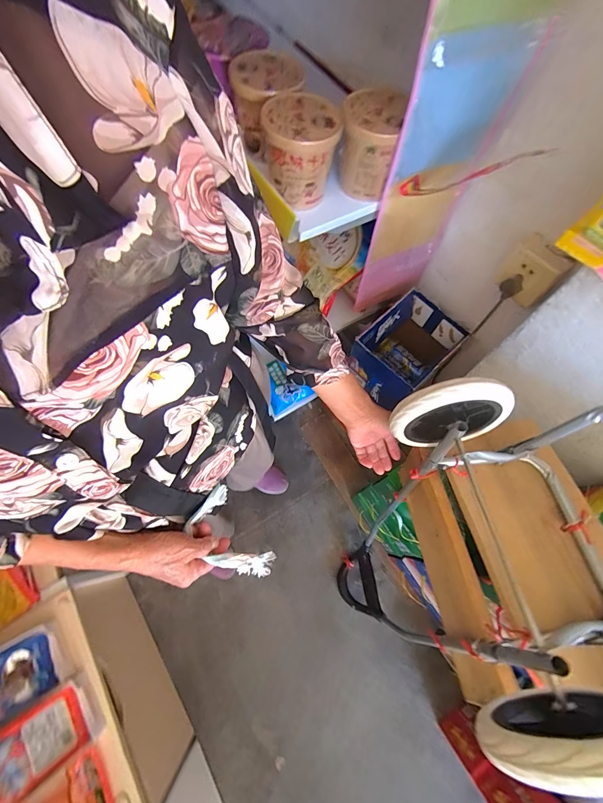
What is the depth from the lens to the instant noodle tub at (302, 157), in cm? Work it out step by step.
Opposite edges: (299, 90), (299, 210)
Actual size across the view ≈ 19.1 cm
Size in pixels = 210 - 90 = 120 px
Focal length ≈ 330 px
Depth = focal length × actual size / size in pixels = 330 × 19.1 / 120 = 52.5 cm
